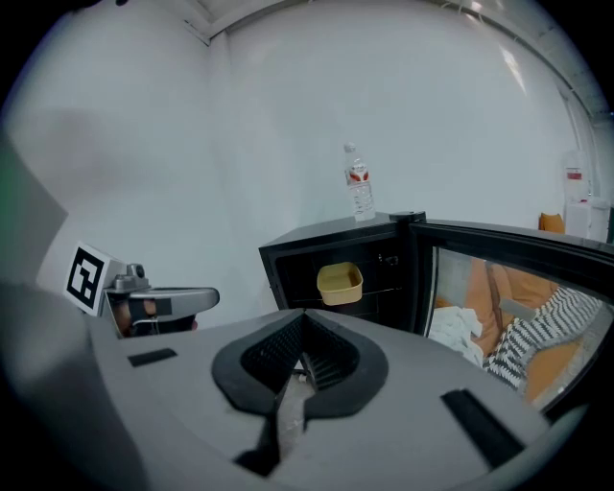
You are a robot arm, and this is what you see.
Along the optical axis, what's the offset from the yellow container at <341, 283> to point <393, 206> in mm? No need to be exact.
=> Around 161 mm, I think.
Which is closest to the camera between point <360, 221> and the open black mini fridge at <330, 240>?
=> The open black mini fridge at <330, 240> is nearer.
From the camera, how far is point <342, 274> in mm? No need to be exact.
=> Its depth is about 464 mm.
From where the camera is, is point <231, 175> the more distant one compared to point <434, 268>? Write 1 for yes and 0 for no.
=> 1
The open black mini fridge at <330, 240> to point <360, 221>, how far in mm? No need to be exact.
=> ~142 mm
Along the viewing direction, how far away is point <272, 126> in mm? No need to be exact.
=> The depth is 585 mm.
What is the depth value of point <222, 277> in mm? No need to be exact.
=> Somewhere near 571 mm.
